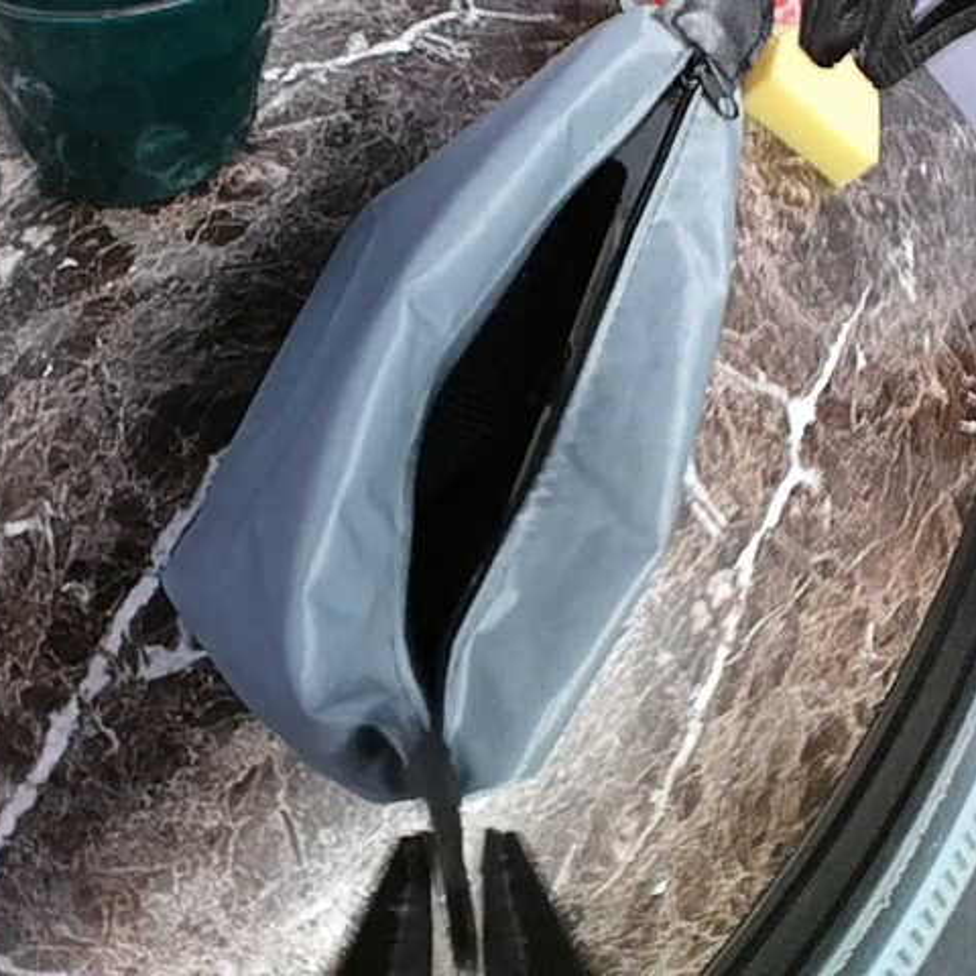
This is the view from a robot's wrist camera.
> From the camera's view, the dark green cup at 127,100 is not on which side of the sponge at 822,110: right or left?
right
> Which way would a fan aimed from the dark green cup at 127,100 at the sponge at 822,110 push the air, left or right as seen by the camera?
right
